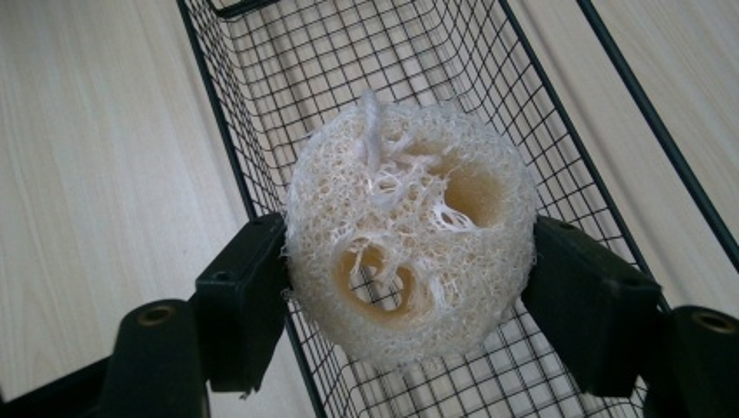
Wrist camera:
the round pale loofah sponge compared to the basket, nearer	round pale loofah sponge
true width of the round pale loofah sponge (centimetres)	5.0
